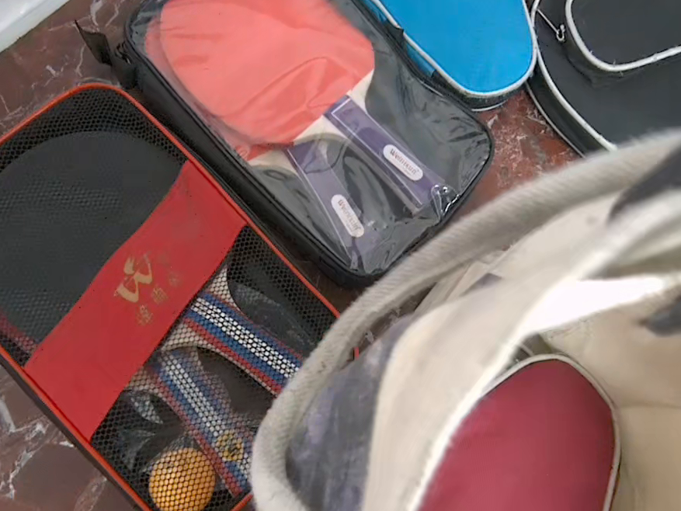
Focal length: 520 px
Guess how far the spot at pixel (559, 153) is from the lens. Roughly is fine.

0.46 m

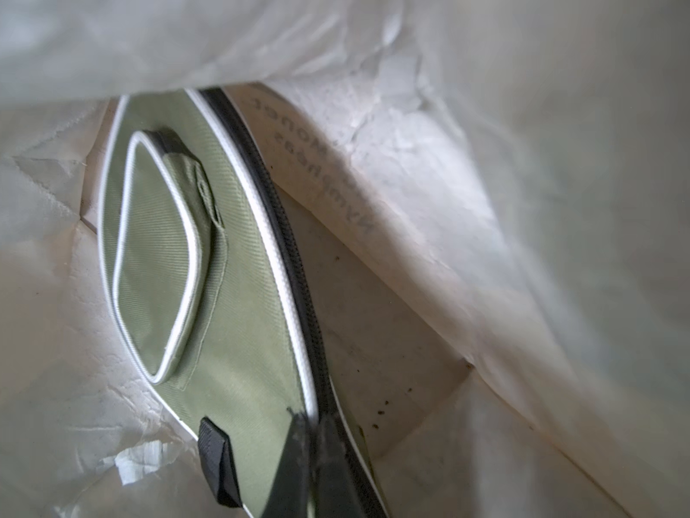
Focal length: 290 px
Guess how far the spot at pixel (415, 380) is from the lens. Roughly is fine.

0.23 m

